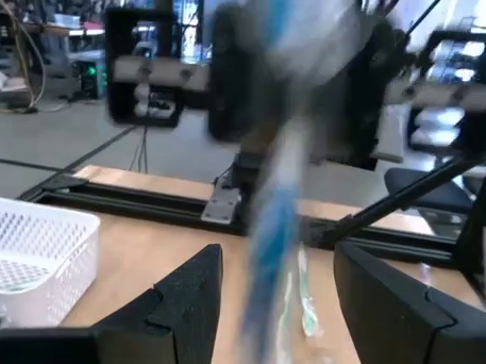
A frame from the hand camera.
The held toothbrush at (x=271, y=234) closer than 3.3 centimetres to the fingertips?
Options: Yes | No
Yes
